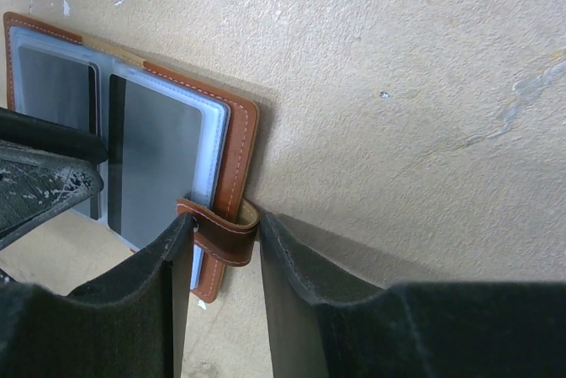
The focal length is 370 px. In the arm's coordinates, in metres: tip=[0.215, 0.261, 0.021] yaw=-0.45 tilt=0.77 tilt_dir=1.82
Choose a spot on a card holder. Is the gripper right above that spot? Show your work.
Card holder: at (224, 236)
Where the gripper would land: (225, 219)
Error right in the image ≈ -0.001 m
Error up in the image ≈ -0.008 m
Image right, in the arm's axes = (cos(yaw), sin(yaw)) = (cos(-0.45), sin(-0.45)) = (0.900, -0.435)
Image up, in the arm's axes = (-sin(yaw), cos(yaw)) = (0.435, 0.900)
Move = error right × image right + error up × image up = -0.001 × (0.900, -0.435) + (-0.008) × (0.435, 0.900) = (-0.004, -0.007) m
Goal = tip + move = (0.215, 0.261) + (-0.004, -0.007) = (0.211, 0.254) m
Distance to move = √((-0.004)² + (-0.007)²) = 0.008 m
Lined up (within 0.02 m)? 0.008 < 0.02, so yes
